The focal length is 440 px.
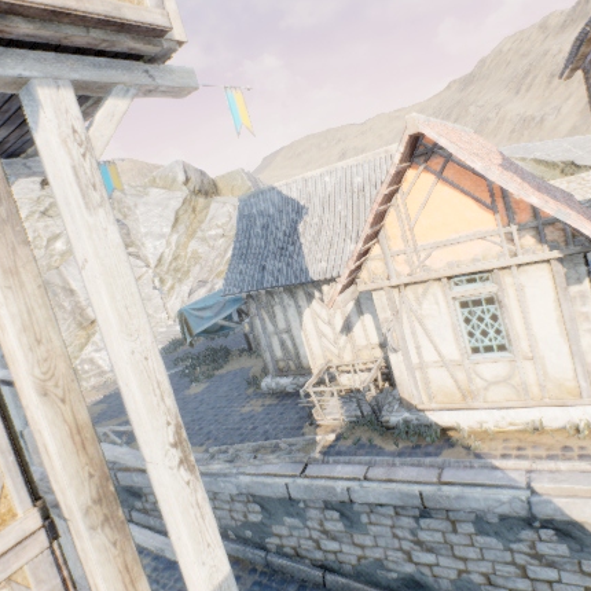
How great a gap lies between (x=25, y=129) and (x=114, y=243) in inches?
91.2

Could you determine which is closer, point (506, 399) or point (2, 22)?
point (2, 22)

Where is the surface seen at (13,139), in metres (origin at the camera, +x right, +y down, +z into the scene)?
(-3.00, -1.68, 4.63)

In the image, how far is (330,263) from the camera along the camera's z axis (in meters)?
12.3

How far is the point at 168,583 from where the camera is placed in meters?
10.7

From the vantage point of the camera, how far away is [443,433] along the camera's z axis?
959cm

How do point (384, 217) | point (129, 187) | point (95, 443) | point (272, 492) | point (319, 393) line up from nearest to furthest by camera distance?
1. point (95, 443)
2. point (384, 217)
3. point (272, 492)
4. point (319, 393)
5. point (129, 187)

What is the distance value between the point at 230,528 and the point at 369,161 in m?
10.5

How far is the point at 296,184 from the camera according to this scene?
47.0 ft

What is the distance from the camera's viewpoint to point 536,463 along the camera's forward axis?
7.79m

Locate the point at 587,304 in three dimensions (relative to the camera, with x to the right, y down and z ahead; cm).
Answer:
(526, 13, 779)

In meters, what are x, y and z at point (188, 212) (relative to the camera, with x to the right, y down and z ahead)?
(-9.00, -7.21, 37.09)

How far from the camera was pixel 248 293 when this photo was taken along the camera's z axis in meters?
13.8

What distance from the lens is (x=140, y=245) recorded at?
35087 millimetres

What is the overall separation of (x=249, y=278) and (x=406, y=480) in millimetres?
7564

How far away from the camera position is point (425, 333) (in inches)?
368

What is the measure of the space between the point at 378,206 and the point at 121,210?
34569 millimetres

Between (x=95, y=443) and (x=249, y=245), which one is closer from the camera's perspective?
(x=95, y=443)

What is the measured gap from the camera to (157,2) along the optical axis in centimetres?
311

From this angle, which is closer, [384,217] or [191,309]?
[384,217]

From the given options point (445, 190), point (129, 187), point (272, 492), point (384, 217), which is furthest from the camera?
point (129, 187)

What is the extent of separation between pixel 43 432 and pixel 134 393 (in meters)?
0.61

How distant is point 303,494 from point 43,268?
33.7m
